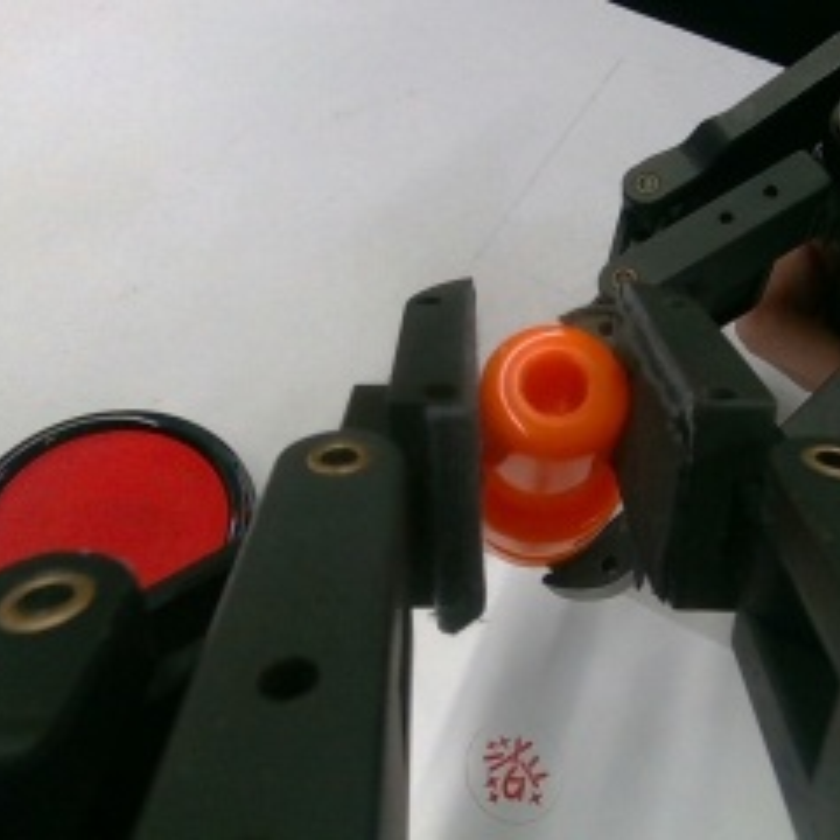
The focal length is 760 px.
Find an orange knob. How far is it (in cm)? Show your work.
Location: (551, 393)
Edges: (554, 327), (554, 561)
Size in the image = 561 - 327 = 234 px
Actual size ~ 3.3 cm
Depth = focal length * actual size / size in the image = 760 * 3.3 / 234 = 10.7 cm
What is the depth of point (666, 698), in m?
0.20
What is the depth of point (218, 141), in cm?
29.5
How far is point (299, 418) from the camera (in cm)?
22.6
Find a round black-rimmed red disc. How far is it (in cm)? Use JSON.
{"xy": [124, 484], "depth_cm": 18.9}
